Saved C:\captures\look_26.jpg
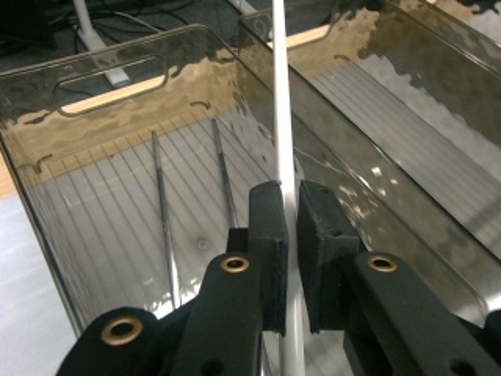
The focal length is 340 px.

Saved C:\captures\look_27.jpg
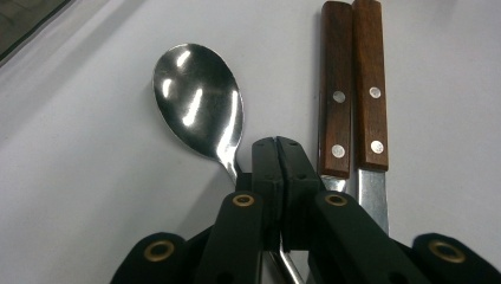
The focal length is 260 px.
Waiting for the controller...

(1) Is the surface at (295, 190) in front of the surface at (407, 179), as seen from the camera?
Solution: yes
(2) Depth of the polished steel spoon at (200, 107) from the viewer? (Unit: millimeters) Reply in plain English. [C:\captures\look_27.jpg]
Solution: The polished steel spoon at (200, 107) sits about 95 millimetres away.
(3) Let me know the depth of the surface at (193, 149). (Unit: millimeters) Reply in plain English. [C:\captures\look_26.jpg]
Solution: 281 millimetres from the camera.
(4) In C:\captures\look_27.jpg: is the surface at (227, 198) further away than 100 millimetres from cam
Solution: no
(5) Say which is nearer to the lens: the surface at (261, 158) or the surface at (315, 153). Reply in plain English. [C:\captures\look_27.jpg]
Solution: That would be the surface at (261, 158).
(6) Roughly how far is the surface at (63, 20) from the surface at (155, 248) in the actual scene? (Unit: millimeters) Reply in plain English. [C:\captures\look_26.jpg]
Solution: I get 1578 millimetres.
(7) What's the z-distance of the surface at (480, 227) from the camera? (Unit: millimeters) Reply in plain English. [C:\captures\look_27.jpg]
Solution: Around 115 millimetres.
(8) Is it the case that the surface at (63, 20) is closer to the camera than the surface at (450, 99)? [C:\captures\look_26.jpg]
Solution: no
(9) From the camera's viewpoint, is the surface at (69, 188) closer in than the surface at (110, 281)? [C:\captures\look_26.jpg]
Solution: no
